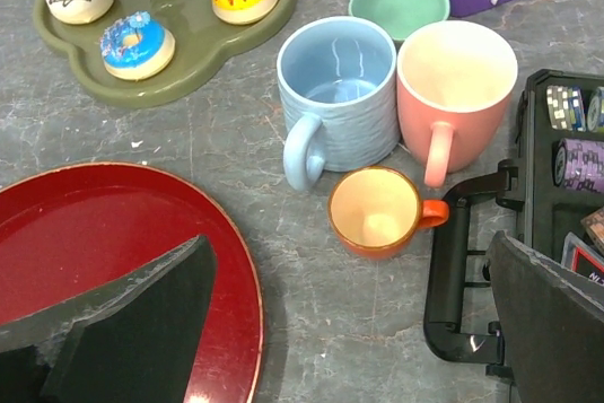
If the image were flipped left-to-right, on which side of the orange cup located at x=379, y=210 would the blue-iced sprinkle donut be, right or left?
right
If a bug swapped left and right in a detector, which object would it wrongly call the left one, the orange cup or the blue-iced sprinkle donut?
the orange cup
